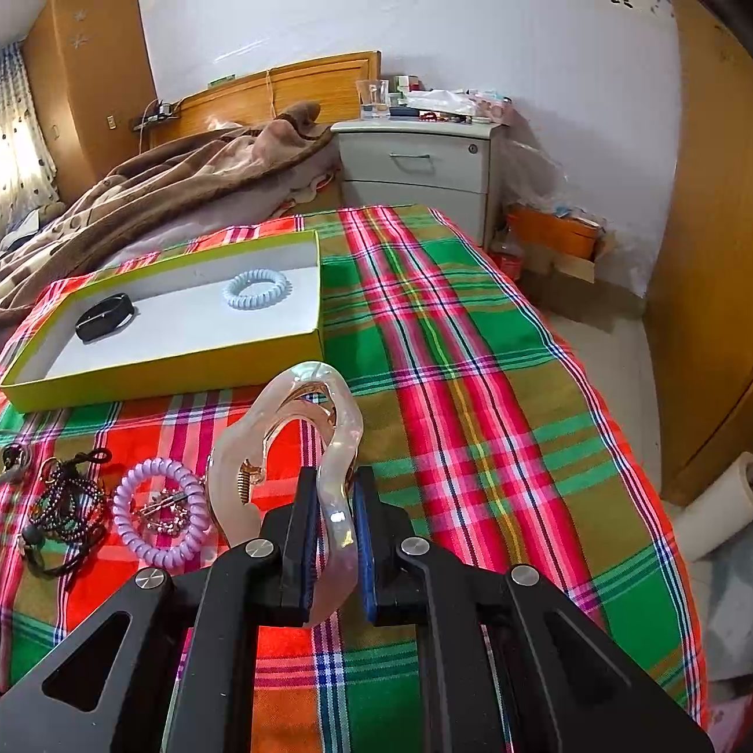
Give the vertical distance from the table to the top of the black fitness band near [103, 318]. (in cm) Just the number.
1.9
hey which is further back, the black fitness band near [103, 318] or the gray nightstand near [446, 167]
gray nightstand
